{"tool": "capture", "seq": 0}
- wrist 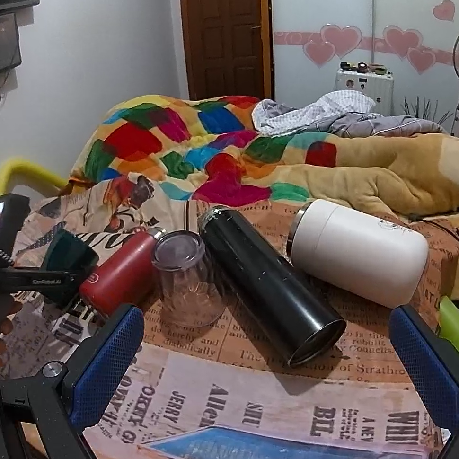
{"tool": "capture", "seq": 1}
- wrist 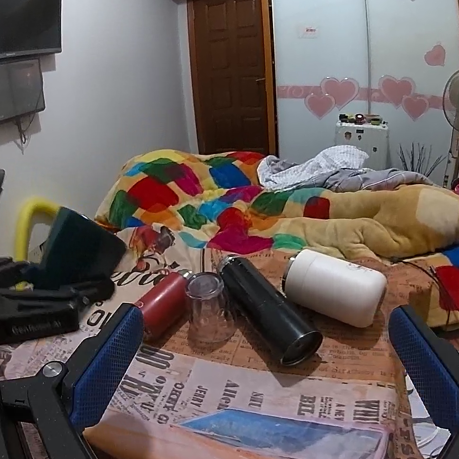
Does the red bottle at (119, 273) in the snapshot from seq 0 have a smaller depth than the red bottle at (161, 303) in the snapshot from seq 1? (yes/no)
Yes.
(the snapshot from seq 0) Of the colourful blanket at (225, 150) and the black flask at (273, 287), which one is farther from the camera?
The colourful blanket.
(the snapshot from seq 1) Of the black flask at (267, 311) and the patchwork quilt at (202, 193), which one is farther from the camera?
The patchwork quilt.
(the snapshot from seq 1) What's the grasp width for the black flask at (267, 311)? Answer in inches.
2.3 inches.
